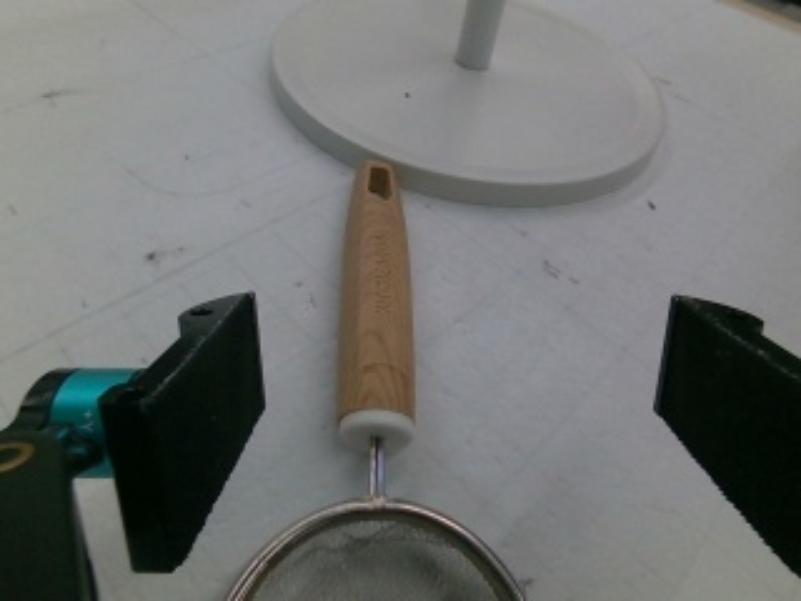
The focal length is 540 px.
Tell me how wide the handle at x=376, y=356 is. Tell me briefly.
Maybe 2.1 cm.

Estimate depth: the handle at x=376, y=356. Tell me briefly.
I'd say 14.7 cm.

